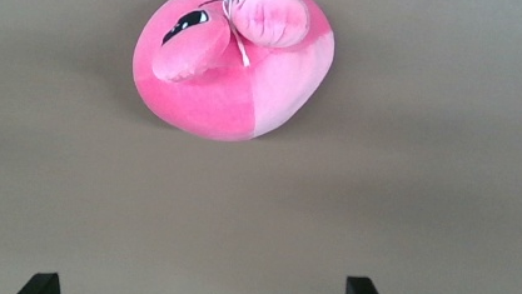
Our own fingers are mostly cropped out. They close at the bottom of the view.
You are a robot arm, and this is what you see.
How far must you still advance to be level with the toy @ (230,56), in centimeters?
Something like 20.5 cm.
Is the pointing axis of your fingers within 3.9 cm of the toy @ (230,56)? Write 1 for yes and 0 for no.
0
